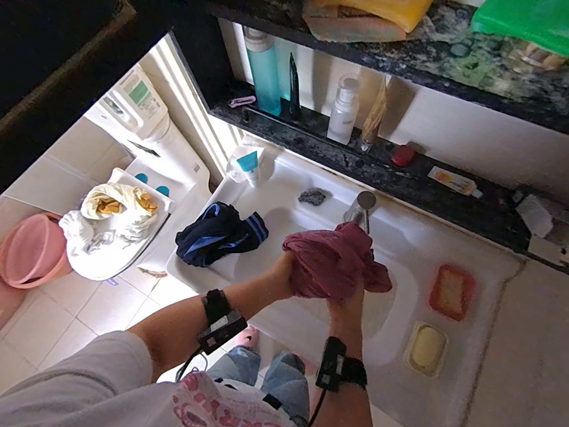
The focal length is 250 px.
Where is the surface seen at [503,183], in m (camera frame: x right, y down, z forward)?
(0.351, -0.048, 0.395)

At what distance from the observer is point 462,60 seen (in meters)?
0.240

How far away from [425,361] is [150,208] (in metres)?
1.114

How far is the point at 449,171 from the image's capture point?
0.445 meters

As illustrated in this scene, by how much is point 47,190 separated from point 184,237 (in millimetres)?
1504

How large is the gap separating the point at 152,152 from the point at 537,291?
47.35 inches

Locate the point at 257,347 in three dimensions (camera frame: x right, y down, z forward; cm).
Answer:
(-13.8, 68.4, 125.3)

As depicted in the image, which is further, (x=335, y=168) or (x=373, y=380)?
(x=373, y=380)

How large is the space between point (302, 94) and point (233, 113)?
6.05 inches

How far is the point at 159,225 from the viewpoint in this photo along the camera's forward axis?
1.104 meters

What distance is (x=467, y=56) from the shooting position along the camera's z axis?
241 millimetres

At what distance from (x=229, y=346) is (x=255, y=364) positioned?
0.550 feet

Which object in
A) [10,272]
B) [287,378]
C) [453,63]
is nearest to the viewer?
[453,63]

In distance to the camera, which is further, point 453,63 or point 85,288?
point 85,288

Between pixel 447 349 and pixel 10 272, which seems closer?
pixel 447 349

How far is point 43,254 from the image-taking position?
53.59 inches

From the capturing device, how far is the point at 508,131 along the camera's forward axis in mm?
377

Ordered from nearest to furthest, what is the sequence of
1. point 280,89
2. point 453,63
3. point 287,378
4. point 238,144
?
1. point 453,63
2. point 280,89
3. point 238,144
4. point 287,378

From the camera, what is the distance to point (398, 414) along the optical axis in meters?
0.592

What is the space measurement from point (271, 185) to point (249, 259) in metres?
0.245

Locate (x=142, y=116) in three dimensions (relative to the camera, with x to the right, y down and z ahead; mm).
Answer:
(-440, -300, 760)

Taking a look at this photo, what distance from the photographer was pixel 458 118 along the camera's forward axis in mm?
408

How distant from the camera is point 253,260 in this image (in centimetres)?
75.4
